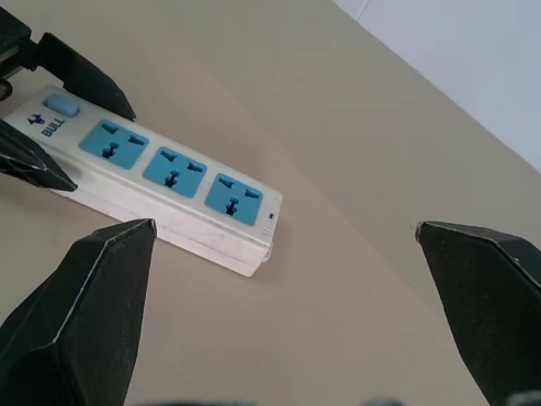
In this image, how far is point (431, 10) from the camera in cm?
55.6

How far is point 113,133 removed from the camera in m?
0.287

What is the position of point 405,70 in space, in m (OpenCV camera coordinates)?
(0.194, -0.191, 0.623)

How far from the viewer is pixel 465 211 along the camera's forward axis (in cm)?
46.1

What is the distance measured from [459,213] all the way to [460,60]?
22.6cm

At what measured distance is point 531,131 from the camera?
539mm

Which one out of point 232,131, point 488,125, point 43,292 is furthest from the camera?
point 488,125

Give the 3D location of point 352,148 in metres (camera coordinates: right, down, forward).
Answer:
(0.084, -0.056, 0.447)

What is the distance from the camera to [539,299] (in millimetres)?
67

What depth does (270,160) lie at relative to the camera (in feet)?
1.253

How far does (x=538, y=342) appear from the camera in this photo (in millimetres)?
68

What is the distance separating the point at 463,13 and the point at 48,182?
1.707 feet

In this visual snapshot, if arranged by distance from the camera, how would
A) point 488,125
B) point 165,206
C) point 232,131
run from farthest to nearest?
point 488,125
point 232,131
point 165,206

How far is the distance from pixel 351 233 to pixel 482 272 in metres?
0.296

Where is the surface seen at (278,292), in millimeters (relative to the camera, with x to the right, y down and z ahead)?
(5, 62, 305)

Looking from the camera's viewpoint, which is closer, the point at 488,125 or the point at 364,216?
the point at 364,216

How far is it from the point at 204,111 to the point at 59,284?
0.333m

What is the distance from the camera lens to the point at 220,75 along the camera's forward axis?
42.7cm

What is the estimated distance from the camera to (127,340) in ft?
0.274

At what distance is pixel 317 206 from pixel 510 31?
1.136 feet

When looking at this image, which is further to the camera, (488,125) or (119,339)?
(488,125)

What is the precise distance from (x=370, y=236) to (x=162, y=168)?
191 millimetres

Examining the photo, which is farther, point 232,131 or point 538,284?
point 232,131
